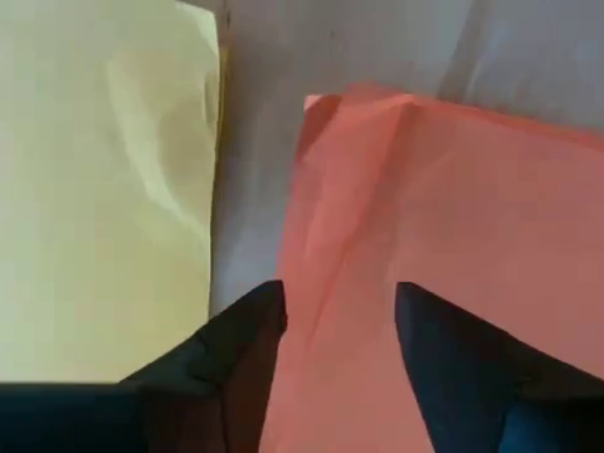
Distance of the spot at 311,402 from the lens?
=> 17.1 cm from the camera.
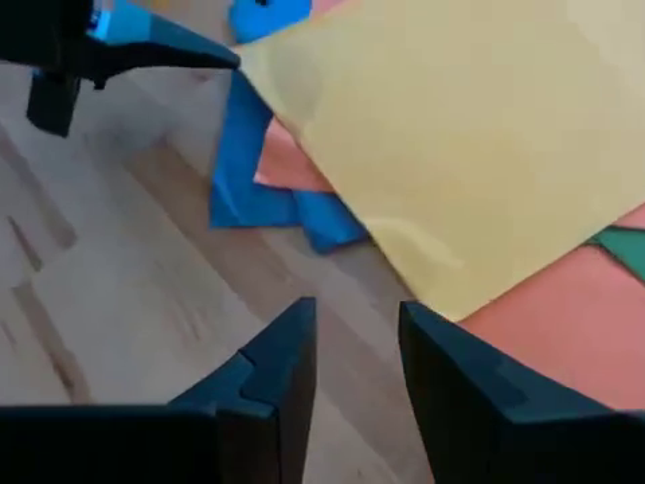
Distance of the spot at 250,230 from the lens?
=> 23.1 cm from the camera.
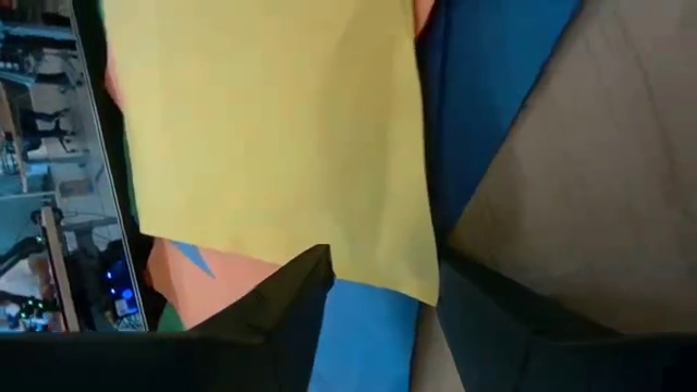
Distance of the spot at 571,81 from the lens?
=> 7.7 cm from the camera.
